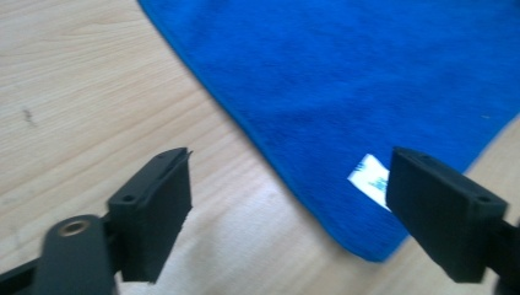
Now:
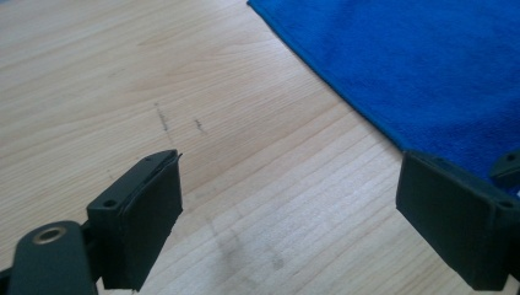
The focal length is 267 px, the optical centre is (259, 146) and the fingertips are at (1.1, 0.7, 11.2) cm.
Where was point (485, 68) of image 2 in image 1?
[346, 56]
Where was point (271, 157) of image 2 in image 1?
[109, 151]
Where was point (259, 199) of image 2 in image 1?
[84, 201]
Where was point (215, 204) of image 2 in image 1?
[27, 210]
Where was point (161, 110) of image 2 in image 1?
out of view
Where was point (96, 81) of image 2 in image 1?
out of view
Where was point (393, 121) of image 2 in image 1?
[244, 108]
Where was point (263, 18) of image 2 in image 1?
out of view
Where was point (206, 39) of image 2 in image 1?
[61, 16]
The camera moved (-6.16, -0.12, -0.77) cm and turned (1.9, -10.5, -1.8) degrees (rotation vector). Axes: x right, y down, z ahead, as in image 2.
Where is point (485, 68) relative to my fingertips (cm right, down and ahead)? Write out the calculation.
Same point in image 1: (346, 56)
Lens distortion: small
Corrected for the turn = (346, 56) rotated by (-1.9, 10.5, 1.8) degrees = (406, 63)
Shift in x = 406 - 485 = -79 px
Pixels from centre = 406 - 259 = 147 px
Depth = (focal length * move right - pixels from centre * move ahead) / shift = (267 * (-6.16) - 147 * (-0.77)) / (-79) = (-1644.72 - (-113.19)) / (-79) = -1531.53 / (-79) = 19.4 cm
Right of the camera: about 16.6 cm
Down from the camera: about -5.8 cm
Offset = (right, down, depth) - fingertips = (16.6, -5.8, 19.4) - (1.1, 0.7, 11.2) = (15.5, -6.5, 8.2) cm
Between the fingers? no
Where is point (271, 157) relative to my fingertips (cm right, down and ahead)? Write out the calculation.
Same point in image 1: (109, 151)
Lens distortion: small
Corrected for the turn = (109, 151) rotated by (-1.9, 10.5, 1.8) degrees = (168, 156)
Shift in x = 168 - 271 = -103 px
Pixels from centre = 168 - 259 = -91 px
Depth = (focal length * move right - pixels from centre * move ahead) / shift = (267 * (-6.16) - (-91) * (-0.77)) / (-103) = (-1644.72 - 70.07) / (-103) = -1714.79 / (-103) = 16.6 cm
Right of the camera = (x - centre x) * depth / focal length = (271 - 259) * 16.6 / 267 = 0.7 cm
Down from the camera = (y - centre y) * depth / focal length = (157 - 146) * 16.6 / 267 = 0.7 cm
Offset = (right, down, depth) - fingertips = (0.7, 0.7, 16.6) - (1.1, 0.7, 11.2) = (-0.4, 0.0, 5.4) cm
Between the fingers? no
